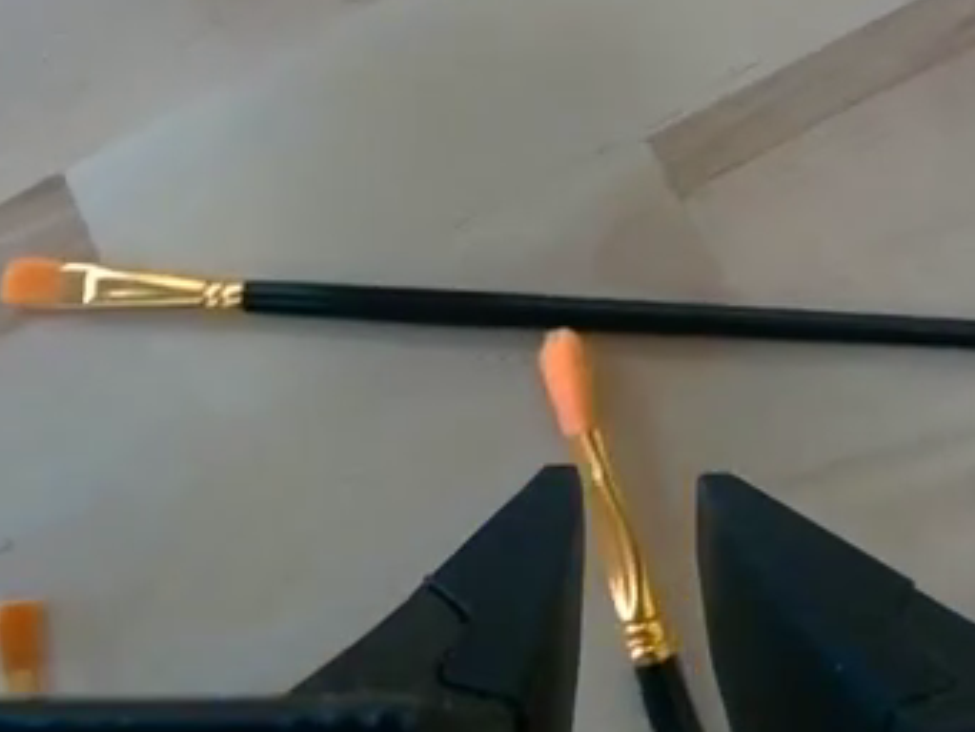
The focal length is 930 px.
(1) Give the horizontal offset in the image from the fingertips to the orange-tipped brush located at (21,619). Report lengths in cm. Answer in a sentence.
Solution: The arm's lateral step to align the jaws with the orange-tipped brush located at (21,619) is 10.4 cm left.
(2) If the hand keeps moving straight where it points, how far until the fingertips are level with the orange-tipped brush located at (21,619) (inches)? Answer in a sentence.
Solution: Counting only the direction the gripper points, the orange-tipped brush located at (21,619) is ahead of the jaw tips by 1.5 in.
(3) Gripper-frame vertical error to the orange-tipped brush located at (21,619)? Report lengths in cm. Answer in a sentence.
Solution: The gripper's vertical error to the orange-tipped brush located at (21,619), expressed in its own frame, is 4.5 cm down.
